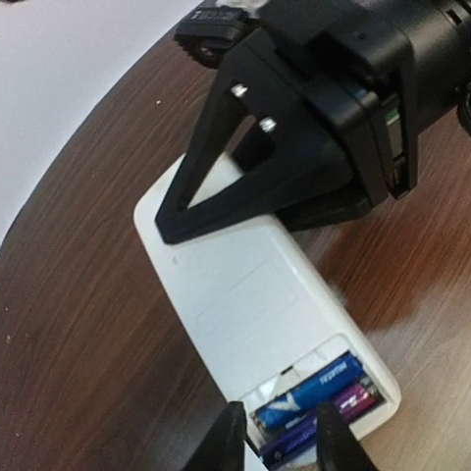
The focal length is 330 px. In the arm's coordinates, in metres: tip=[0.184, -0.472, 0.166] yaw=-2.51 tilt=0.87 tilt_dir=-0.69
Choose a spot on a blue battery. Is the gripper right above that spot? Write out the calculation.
Blue battery: pixel (331, 380)
Going straight down, the gripper lands at: (289, 413)
Offset right in the picture ~ 0.015 m
Offset up in the picture ~ 0.012 m
Picture right, in the arm's axes = (cos(yaw), sin(yaw)) = (cos(-2.51), sin(-2.51)) = (-0.807, -0.590)
Picture up, in the arm's axes = (-sin(yaw), cos(yaw)) = (0.590, -0.807)
Move = offset right * picture right + offset up * picture up = 0.015 * (-0.807, -0.590) + 0.012 * (0.590, -0.807) = (-0.005, -0.019) m
New position = tip + move = (0.184, -0.472) + (-0.005, -0.019) = (0.179, -0.491) m
Distance to move = sqrt((-0.005)**2 + (-0.019)**2) = 0.01965 m
Lined up (within 0.02 m)? 0.01965 < 0.02, so yes
